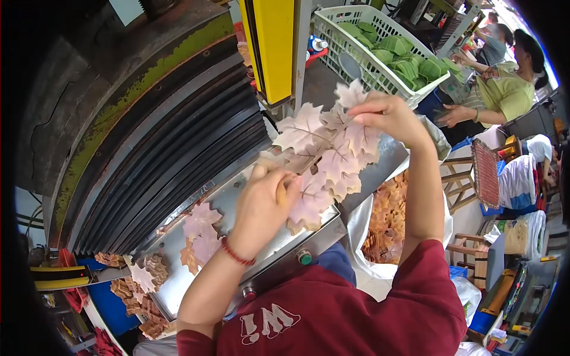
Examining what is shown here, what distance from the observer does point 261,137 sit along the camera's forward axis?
347 millimetres

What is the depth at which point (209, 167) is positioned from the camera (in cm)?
31.0

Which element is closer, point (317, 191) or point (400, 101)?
point (400, 101)

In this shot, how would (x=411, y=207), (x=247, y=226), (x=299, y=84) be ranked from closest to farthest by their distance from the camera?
1. (x=299, y=84)
2. (x=247, y=226)
3. (x=411, y=207)

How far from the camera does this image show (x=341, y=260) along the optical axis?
1.507 feet

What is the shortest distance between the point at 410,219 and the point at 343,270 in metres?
0.232

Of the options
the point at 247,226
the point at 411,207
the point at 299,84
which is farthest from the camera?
the point at 411,207

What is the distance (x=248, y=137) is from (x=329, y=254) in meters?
0.354

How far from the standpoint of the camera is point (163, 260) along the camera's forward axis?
0.327m

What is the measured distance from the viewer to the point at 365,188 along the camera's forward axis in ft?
1.224

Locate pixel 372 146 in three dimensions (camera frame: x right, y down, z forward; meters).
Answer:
(0.150, -0.070, 0.327)

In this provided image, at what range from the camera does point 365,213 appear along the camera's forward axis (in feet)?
1.750

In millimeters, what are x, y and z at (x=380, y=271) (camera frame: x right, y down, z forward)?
(287, 303, 517)

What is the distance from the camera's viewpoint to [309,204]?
1.009 feet

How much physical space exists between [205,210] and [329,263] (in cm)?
32.3

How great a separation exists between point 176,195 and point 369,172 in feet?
1.322

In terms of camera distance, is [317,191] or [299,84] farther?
[317,191]

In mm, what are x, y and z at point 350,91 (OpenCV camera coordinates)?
(100, -166, 295)

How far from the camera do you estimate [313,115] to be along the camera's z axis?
25.7 centimetres

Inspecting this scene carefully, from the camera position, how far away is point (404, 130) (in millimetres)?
225

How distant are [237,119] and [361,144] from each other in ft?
0.729

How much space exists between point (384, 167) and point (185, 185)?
1.379ft
